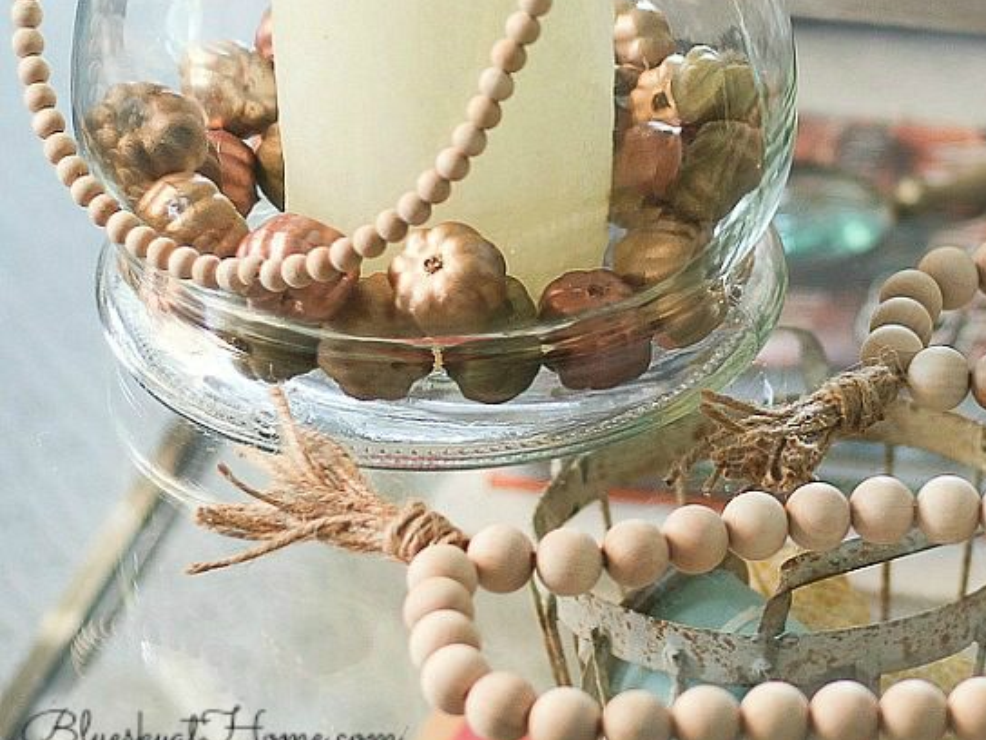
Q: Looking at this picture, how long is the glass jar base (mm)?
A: My estimate is 182 mm.
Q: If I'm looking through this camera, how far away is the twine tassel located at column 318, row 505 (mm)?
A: The depth is 1034 mm.
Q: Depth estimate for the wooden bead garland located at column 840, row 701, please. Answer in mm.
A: Depth: 946 mm.
